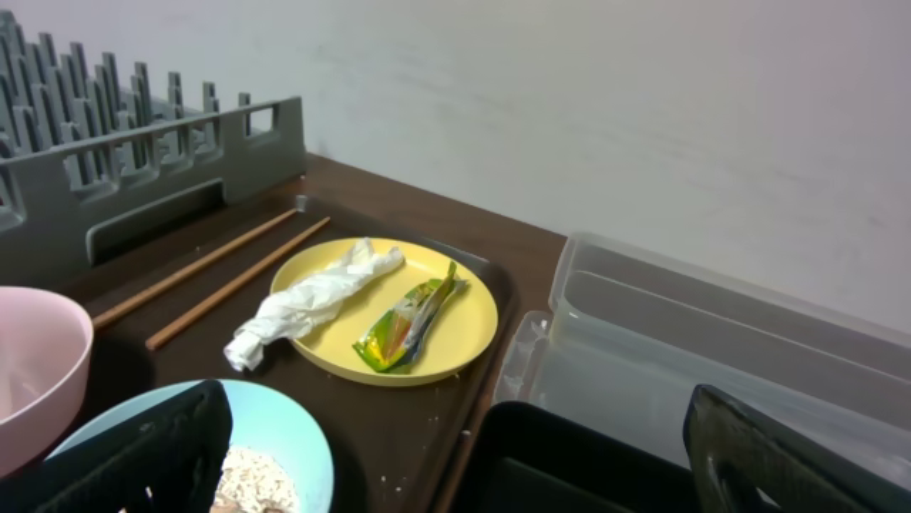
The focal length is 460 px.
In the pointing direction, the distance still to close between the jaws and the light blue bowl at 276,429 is 11 cm.
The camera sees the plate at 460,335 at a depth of 38 cm.
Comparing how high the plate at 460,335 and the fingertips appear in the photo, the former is higher.
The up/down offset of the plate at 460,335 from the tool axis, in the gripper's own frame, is 15 cm down.
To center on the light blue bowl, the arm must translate left.
